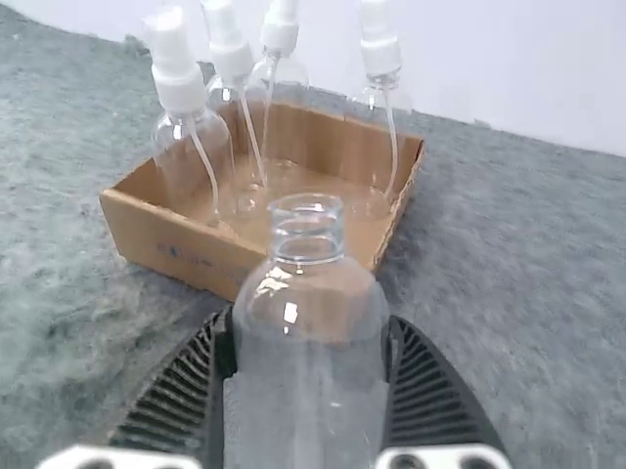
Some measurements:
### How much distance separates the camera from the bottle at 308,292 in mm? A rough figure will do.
I'd estimate 122mm.

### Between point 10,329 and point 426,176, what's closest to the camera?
Going with point 10,329.

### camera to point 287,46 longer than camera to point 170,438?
yep

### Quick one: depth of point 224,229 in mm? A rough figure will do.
I'd estimate 307mm.

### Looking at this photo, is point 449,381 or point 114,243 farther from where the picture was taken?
Point 114,243 sits farther back.

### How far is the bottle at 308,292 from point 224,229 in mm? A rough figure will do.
Just about 197mm.

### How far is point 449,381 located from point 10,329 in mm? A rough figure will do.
They're about 250mm apart.

